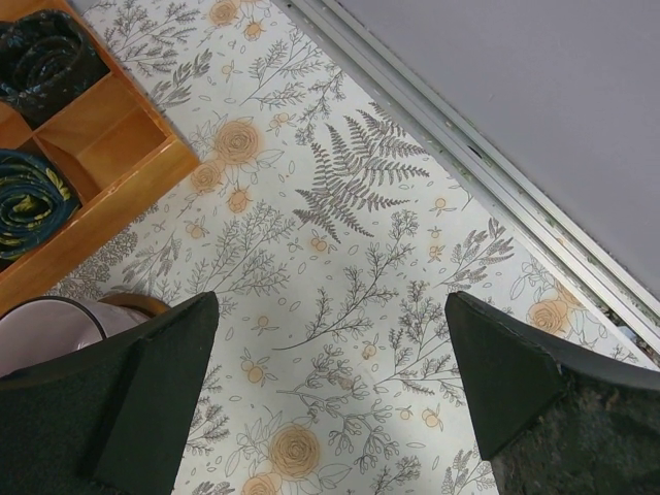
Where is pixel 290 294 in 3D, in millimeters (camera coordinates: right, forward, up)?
(-36, 333, -35)

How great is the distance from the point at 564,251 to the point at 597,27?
16.7cm

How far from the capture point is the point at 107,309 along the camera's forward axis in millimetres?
267

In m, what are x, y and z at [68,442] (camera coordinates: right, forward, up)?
(-0.045, 0.067, -0.032)

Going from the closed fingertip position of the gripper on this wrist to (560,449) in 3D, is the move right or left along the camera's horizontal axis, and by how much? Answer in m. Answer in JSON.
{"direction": "right", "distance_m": 0.044}

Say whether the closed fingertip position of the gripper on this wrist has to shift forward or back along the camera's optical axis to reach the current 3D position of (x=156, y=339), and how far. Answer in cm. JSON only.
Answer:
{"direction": "back", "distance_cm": 5.0}

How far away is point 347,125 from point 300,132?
42mm

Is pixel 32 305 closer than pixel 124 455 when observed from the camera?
No

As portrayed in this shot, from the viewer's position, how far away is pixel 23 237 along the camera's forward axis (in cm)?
31.0

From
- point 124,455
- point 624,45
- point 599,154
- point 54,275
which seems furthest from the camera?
point 54,275

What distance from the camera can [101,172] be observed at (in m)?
0.36

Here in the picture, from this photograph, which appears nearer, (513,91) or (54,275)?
(513,91)

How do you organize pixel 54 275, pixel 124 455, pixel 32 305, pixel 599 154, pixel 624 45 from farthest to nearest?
1. pixel 54 275
2. pixel 599 154
3. pixel 32 305
4. pixel 624 45
5. pixel 124 455

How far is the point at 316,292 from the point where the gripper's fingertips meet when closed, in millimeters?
183

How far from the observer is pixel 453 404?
1.003 ft

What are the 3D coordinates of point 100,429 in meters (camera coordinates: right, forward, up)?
(-0.044, 0.076, -0.034)

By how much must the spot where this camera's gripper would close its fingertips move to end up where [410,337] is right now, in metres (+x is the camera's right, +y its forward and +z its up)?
(0.062, 0.169, -0.049)

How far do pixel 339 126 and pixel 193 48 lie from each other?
0.552ft

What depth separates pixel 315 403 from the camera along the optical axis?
314mm

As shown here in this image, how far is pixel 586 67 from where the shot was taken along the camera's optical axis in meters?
0.24

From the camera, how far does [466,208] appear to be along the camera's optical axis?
0.34 m

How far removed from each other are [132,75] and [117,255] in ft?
0.58

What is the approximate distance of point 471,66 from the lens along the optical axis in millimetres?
311

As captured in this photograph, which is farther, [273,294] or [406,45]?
[406,45]

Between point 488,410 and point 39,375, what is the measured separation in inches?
4.17

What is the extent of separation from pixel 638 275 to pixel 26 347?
0.46 meters

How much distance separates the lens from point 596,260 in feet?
1.05
